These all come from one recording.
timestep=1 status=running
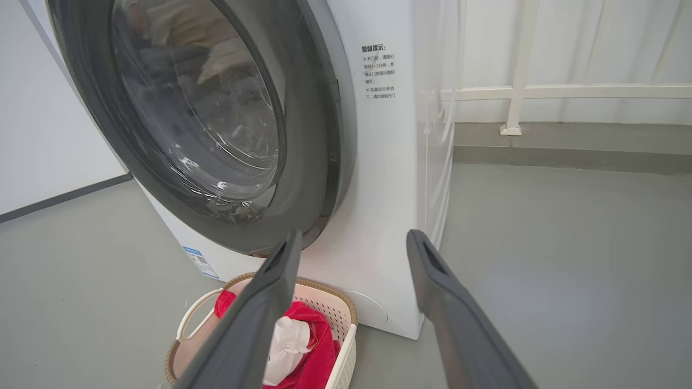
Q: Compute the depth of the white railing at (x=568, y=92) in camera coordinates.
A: 947 millimetres.
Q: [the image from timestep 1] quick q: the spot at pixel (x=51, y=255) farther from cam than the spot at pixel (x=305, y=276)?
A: Yes.
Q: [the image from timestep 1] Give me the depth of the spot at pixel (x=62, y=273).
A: 958 millimetres.
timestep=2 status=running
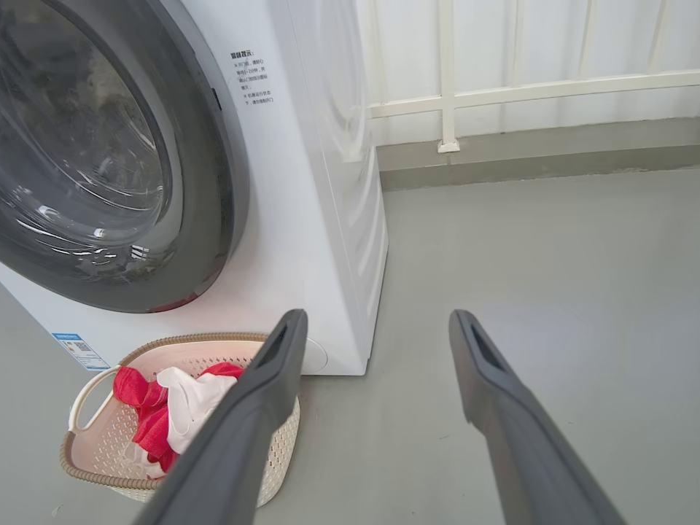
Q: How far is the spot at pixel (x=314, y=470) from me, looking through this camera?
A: 527 millimetres.
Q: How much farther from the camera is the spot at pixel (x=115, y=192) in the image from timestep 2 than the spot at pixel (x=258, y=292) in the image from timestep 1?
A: 444 millimetres.
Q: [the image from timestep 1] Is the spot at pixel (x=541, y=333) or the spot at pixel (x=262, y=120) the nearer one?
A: The spot at pixel (x=262, y=120).
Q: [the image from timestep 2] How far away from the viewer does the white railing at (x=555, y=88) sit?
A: 1172 millimetres.
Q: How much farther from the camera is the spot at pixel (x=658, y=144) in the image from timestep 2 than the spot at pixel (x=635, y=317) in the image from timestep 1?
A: 566 millimetres.
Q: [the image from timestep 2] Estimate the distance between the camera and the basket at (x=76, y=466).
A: 453 millimetres.
